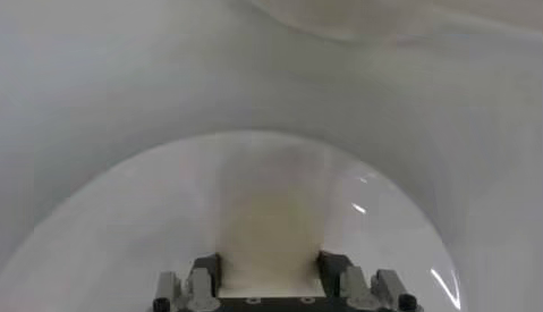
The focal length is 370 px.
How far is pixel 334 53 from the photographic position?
0.861ft

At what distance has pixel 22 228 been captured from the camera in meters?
0.204

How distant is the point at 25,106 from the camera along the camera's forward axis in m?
0.208

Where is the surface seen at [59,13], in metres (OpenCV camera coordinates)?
(-0.124, -0.083, 0.216)

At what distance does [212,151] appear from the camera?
0.214 meters

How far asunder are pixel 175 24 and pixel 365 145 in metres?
0.150

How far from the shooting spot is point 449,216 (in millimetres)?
282

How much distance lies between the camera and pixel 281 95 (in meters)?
0.250

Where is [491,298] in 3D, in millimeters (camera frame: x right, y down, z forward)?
(171, 111, 290)

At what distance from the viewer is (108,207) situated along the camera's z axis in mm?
203

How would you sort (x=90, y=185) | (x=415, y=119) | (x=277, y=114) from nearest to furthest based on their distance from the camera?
1. (x=90, y=185)
2. (x=277, y=114)
3. (x=415, y=119)

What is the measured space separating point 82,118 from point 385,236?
0.679 feet

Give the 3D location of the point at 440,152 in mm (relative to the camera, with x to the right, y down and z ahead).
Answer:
(125, -2, 282)

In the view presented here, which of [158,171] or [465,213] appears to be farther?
[465,213]

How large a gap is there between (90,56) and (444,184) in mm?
258

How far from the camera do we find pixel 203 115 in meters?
0.236

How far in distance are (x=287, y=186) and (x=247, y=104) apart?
59 millimetres

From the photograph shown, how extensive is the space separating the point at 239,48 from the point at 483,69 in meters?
0.190

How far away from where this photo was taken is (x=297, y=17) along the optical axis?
0.254 m

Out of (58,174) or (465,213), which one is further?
(465,213)

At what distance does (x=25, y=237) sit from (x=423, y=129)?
0.271 metres

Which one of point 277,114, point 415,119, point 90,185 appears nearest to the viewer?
point 90,185
